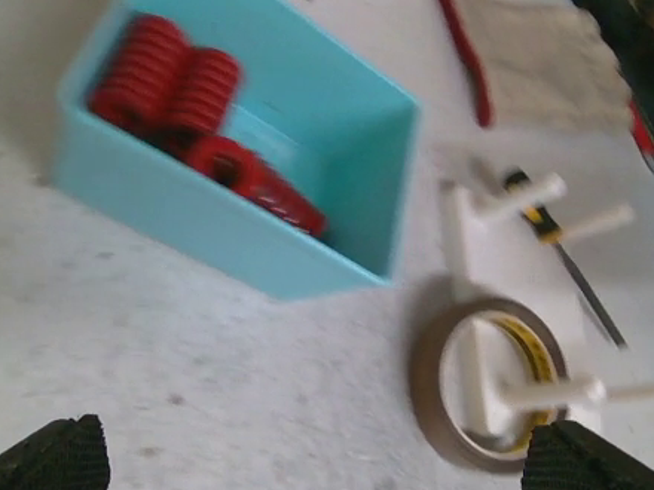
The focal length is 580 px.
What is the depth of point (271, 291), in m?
0.28
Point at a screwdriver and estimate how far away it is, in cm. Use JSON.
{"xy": [549, 232], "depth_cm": 43.0}
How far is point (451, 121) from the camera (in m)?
0.43
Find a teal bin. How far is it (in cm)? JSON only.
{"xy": [330, 123], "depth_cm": 30.9}
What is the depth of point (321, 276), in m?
0.25
